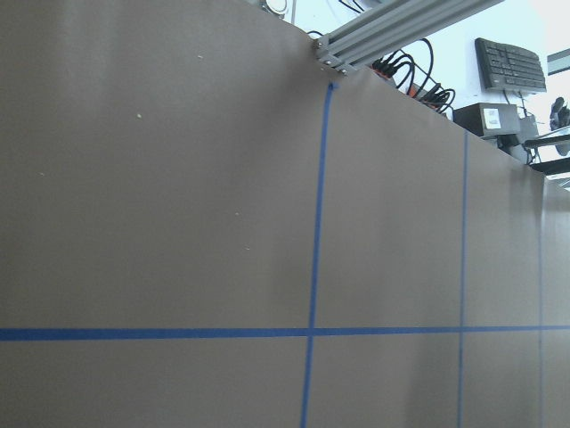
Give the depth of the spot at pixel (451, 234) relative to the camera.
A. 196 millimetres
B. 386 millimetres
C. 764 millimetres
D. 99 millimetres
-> C
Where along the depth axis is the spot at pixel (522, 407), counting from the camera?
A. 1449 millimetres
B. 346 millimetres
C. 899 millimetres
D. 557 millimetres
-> C
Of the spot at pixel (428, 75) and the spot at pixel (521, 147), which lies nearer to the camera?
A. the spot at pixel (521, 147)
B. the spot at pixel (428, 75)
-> B
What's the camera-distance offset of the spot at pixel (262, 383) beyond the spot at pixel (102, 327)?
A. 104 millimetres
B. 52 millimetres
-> A
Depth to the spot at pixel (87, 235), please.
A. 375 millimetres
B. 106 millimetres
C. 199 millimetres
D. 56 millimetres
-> A
